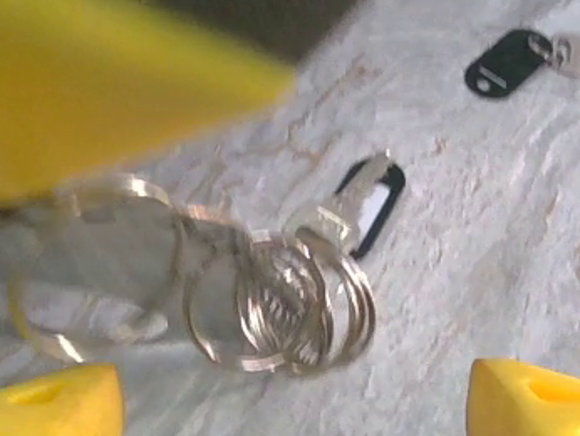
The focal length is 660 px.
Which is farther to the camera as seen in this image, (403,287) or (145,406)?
(403,287)

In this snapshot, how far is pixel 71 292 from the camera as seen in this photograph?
223 millimetres

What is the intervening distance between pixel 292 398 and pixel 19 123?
0.564ft

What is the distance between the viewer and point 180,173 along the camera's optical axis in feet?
0.817

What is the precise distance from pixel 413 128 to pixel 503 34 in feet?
0.234

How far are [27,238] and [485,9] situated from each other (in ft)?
0.732

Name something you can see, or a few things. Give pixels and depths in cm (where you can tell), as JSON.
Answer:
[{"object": "dark-tagged key", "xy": [371, 198], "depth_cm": 24.6}, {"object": "keyring", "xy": [275, 301]}]

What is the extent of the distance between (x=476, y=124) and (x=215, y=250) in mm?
118

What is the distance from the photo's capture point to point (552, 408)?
0.252 feet

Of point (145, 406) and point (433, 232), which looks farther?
point (433, 232)

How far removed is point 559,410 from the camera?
0.250 ft

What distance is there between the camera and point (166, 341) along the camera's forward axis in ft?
0.707

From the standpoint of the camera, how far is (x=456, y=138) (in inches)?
10.28

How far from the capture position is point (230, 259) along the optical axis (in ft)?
0.757

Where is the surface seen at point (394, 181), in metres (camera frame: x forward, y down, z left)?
(0.250, -0.014, -0.040)

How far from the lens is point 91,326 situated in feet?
0.713

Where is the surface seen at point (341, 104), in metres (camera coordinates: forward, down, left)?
(0.268, -0.047, -0.021)

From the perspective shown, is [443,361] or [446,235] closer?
[443,361]
